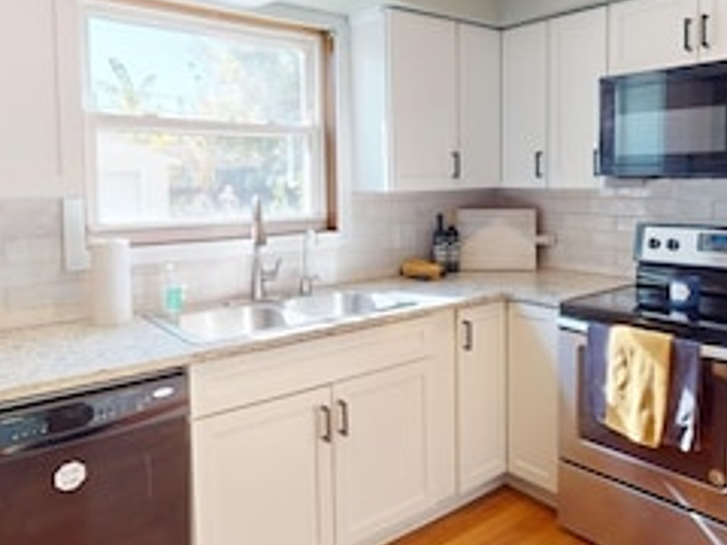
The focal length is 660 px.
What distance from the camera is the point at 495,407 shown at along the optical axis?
2.68m

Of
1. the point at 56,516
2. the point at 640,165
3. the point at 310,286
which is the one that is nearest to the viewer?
the point at 56,516

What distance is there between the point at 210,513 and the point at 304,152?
1.51m

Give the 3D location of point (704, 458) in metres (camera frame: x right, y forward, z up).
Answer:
(1.06, 1.94, -0.57)

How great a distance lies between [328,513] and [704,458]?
47.2 inches

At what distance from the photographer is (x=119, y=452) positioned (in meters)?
1.81

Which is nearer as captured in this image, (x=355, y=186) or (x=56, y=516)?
(x=56, y=516)

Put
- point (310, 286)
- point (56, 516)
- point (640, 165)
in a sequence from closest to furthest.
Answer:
point (56, 516) → point (640, 165) → point (310, 286)

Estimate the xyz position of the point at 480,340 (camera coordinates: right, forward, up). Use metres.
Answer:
(0.49, 2.59, -0.26)

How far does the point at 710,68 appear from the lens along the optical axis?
6.78 feet

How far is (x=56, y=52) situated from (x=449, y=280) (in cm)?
177

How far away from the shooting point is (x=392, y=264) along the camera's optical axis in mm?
3118

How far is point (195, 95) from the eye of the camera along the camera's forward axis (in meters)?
2.58

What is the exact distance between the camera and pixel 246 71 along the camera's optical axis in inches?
106

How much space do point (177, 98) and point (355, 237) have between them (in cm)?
95

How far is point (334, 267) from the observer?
293cm

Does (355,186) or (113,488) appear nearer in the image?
(113,488)

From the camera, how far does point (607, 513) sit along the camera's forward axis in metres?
2.28

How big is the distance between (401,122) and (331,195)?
1.53 ft

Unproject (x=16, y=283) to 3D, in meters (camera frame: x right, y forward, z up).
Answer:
(-1.05, 2.22, -0.02)

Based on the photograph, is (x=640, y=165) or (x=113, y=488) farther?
(x=640, y=165)

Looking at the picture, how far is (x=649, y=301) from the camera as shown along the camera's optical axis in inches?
89.5

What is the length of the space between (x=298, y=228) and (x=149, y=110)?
2.46 ft
